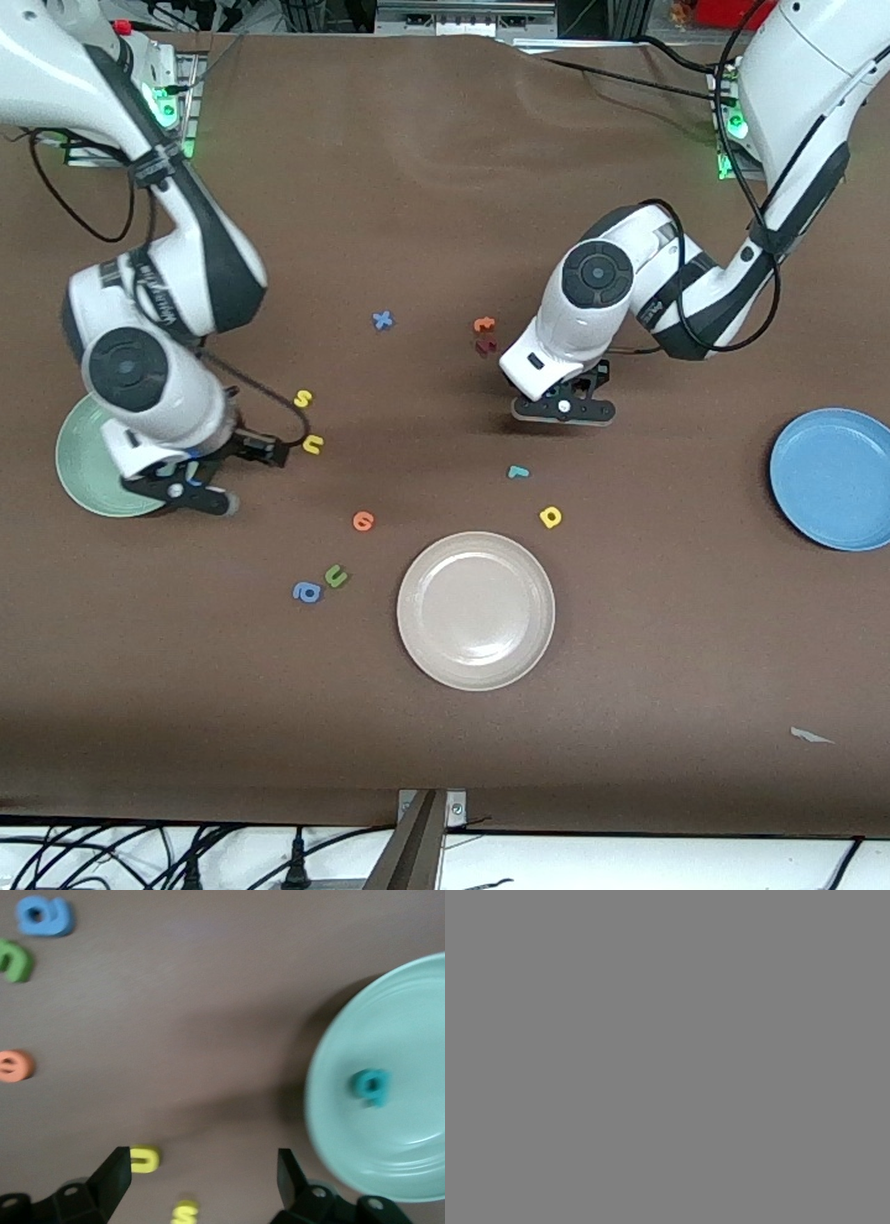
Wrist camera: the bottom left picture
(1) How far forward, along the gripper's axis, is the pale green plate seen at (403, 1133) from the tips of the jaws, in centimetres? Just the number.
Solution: 6.6
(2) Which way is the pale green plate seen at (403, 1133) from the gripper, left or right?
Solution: right
